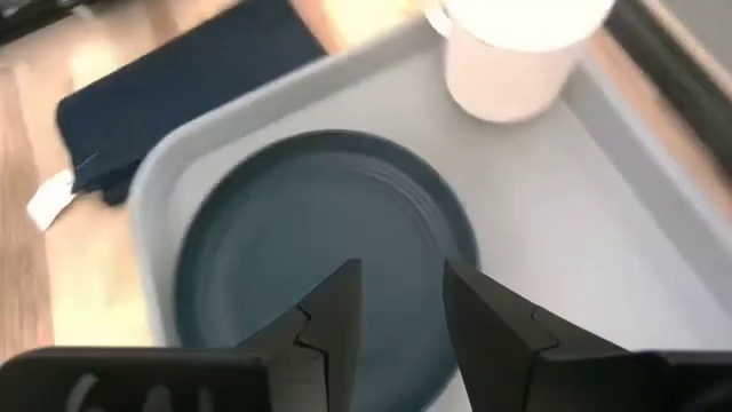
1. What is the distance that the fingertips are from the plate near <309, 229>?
about 6 inches
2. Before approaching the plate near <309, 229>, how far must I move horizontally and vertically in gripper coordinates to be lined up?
left 2 inches, then down 2 inches
